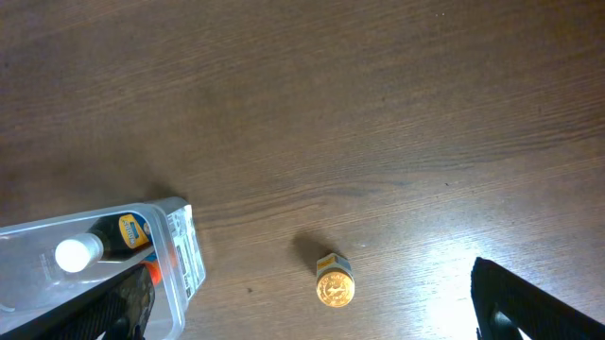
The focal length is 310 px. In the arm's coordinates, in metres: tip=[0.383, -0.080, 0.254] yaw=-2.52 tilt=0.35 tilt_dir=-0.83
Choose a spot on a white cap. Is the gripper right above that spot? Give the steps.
White cap: at (78, 253)
Spot straight below the gripper: (310, 182)
Error right in the picture ~ -0.194 m
Error up in the picture ~ -0.051 m
Picture right, in the arm's axes = (cos(yaw), sin(yaw)) = (cos(-2.52), sin(-2.52)) = (-0.813, -0.582)
Picture up, in the arm's axes = (-sin(yaw), cos(yaw)) = (0.582, -0.813)
Move = error right * picture right + error up * picture up = -0.194 * (-0.813, -0.582) + (-0.051) * (0.582, -0.813) = (0.128, 0.154) m
Goal = tip + move = (0.383, -0.080) + (0.128, 0.154) = (0.511, 0.074) m
Distance to move = sqrt(0.128**2 + 0.154**2) = 0.200 m
Lined up (within 0.02 m)? 0.200 >= 0.02, so no
